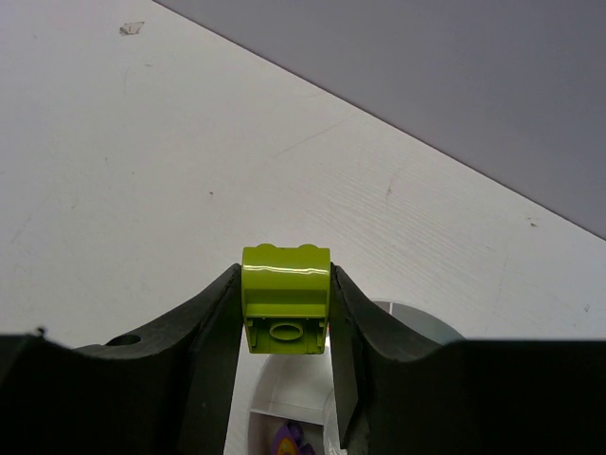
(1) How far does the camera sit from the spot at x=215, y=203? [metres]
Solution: 0.364
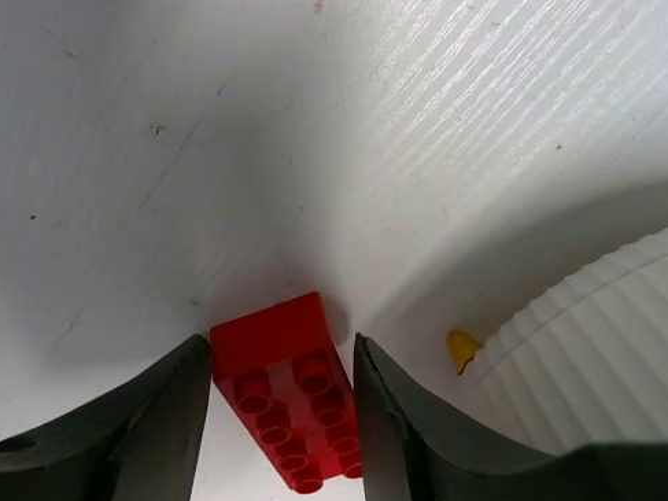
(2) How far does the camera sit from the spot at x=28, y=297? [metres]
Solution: 0.126
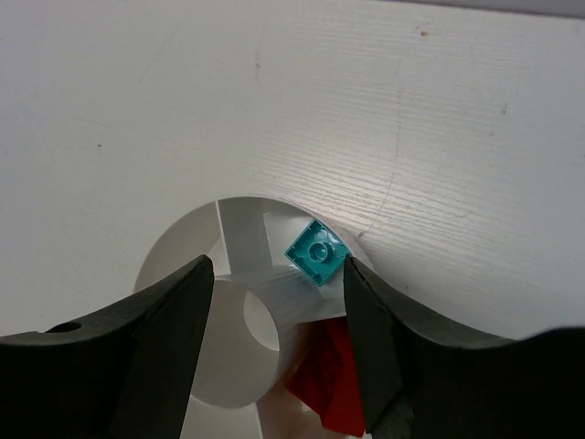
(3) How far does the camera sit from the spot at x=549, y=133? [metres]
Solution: 0.237
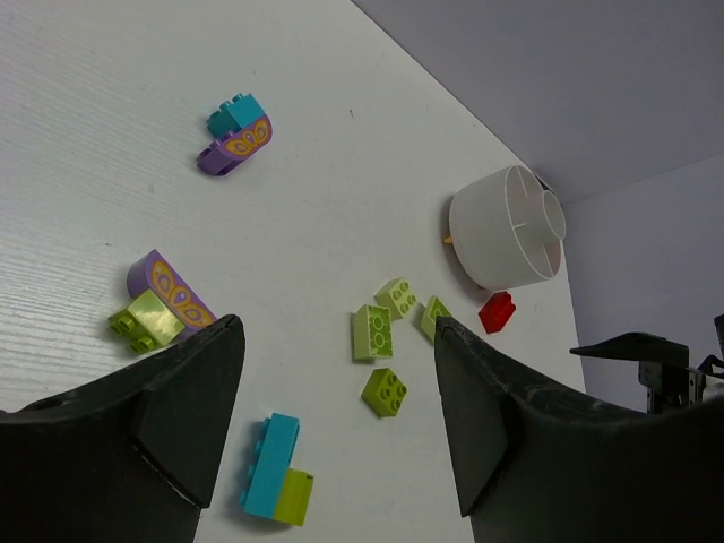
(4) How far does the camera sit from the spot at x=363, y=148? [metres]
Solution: 0.494
